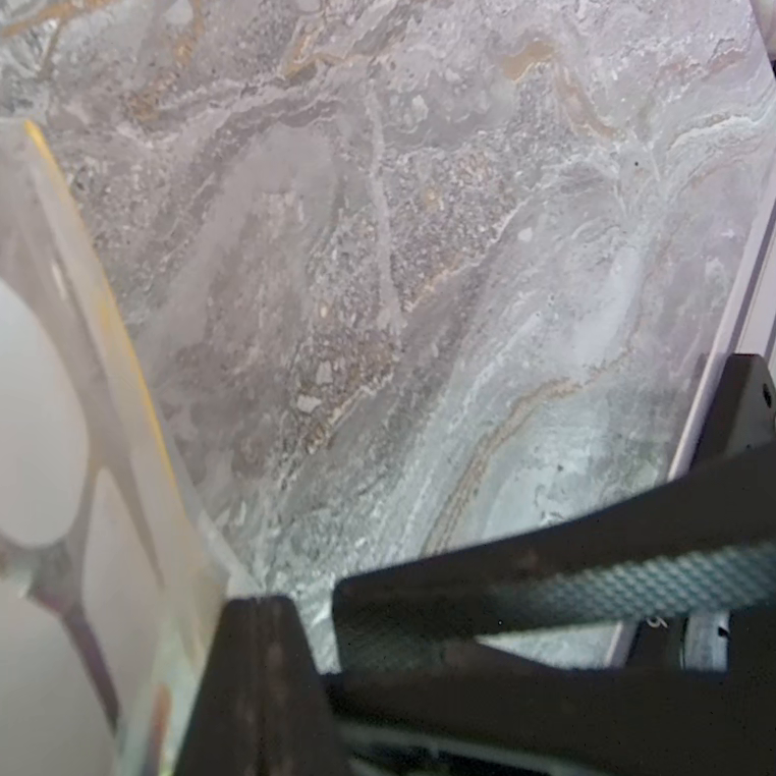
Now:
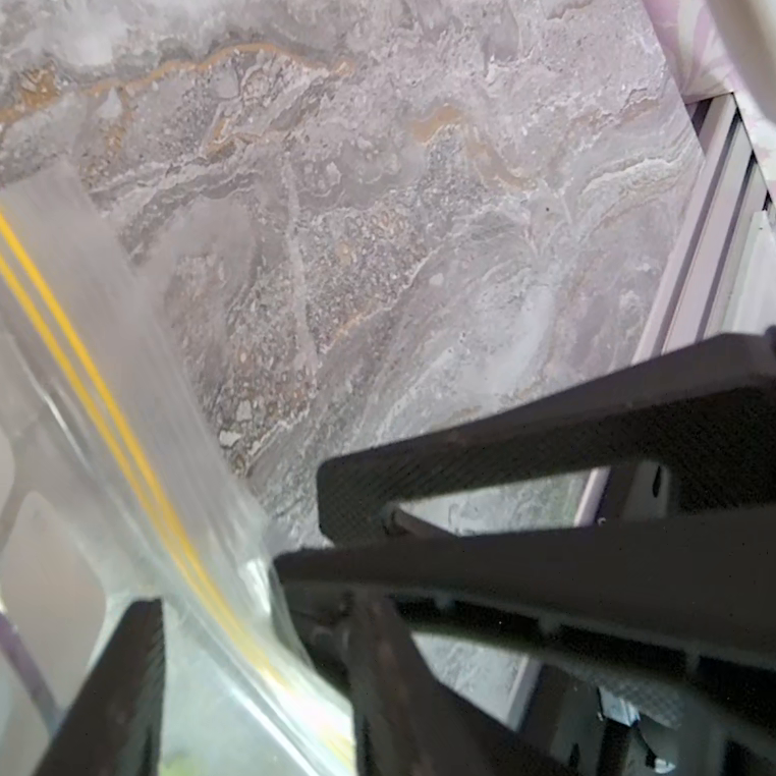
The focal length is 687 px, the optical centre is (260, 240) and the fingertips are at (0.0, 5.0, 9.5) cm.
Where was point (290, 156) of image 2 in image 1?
[375, 84]
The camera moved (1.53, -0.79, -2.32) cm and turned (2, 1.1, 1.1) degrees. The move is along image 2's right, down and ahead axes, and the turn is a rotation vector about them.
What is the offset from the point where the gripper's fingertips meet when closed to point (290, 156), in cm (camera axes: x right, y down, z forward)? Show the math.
Same point in image 1: (375, 84)
Lens distortion: small
With the camera's turn undone = (375, 84) rotated by (-2, -1.1, -1.1) degrees = (358, 107)
Parallax in x = 358 - 290 = 68 px
Pixels from centre = 358 - 260 = 98 px
Depth = (focal length · move right - pixels from centre · move ahead) / parallax = (687 · 1.53 - 98 · (-2.32)) / 68 = (1051.11 - (-227.36)) / 68 = 1278.47 / 68 = 18.8 cm
Right of the camera = (x - centre x) · depth / focal length = (290 - 260) · 18.8 / 687 = 0.8 cm
Down from the camera = (y - centre y) · depth / focal length = (156 - 240) · 18.8 / 687 = -2.3 cm
From the fingertips = (right, down, depth) - fingertips = (0.8, -2.3, 18.8) - (0.0, 5.0, 9.5) = (0.8, -7.3, 9.3) cm
Between the fingers? no
